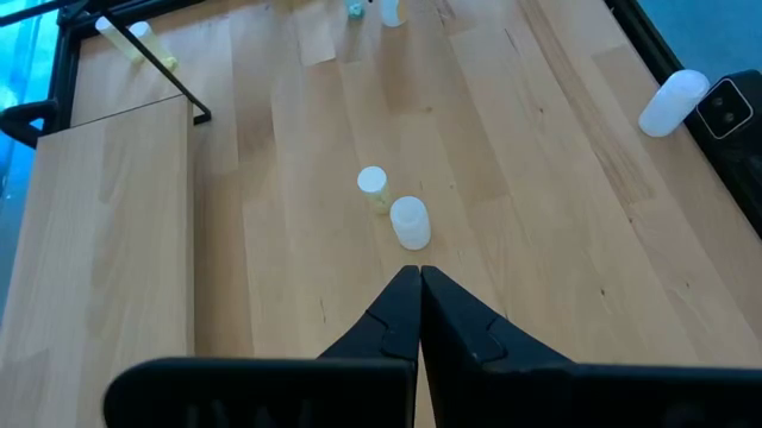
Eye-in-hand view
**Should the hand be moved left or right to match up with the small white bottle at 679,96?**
right

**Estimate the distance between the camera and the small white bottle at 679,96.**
0.339 metres

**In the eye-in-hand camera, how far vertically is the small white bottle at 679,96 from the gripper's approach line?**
0.041 metres up

